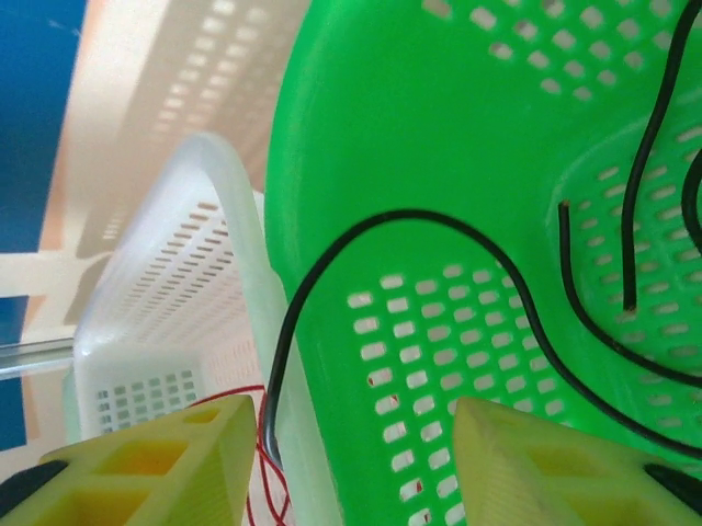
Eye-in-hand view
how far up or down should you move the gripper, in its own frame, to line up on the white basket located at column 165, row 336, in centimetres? down by 14.3cm
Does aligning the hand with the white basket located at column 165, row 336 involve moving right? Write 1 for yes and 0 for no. 0
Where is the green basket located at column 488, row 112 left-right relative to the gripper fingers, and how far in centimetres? right by 3.8cm
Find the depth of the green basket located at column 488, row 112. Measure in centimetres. approximately 12.4cm
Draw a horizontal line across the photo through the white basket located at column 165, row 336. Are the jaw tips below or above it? below
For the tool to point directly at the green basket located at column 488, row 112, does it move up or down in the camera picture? up
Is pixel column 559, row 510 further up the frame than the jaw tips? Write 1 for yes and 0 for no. 0
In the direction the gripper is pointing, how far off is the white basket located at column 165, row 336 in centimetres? approximately 22.1cm
